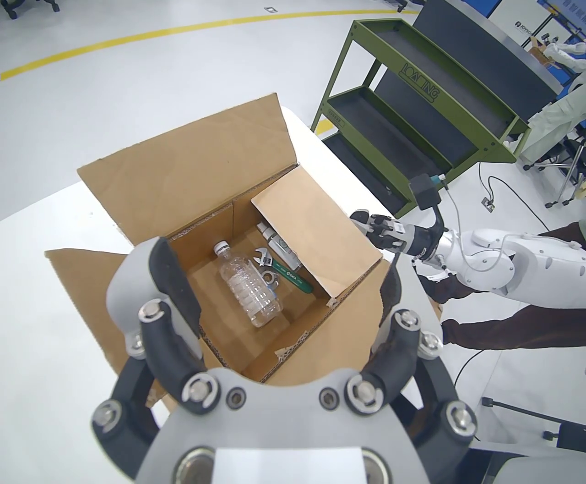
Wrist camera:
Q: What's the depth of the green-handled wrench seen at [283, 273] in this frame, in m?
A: 0.486 meters
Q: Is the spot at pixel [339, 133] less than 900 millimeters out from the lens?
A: No
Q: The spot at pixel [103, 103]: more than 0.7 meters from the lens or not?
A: Yes
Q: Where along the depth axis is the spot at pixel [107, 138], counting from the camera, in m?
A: 1.203 meters
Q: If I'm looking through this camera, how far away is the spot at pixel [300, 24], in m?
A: 2.260 meters
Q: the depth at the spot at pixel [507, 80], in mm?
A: 853 millimeters
